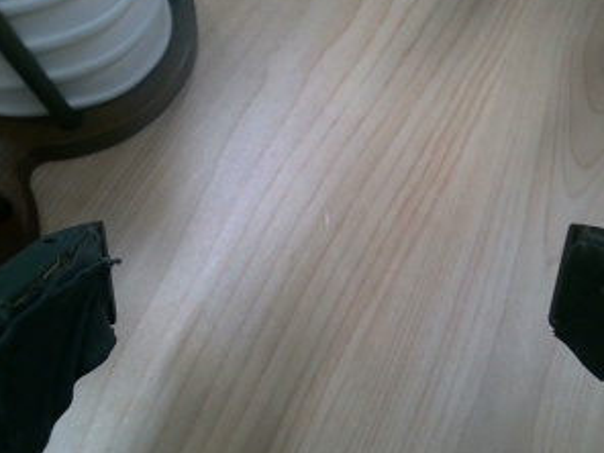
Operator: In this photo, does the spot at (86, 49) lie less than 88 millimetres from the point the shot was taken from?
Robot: no
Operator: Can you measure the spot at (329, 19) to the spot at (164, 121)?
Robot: ~86 millimetres
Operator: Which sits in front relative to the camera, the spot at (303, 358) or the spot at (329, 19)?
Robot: the spot at (303, 358)
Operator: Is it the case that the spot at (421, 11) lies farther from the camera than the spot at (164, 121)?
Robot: yes
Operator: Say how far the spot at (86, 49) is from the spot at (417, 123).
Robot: ~121 millimetres
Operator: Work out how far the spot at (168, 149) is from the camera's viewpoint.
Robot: ~160 millimetres
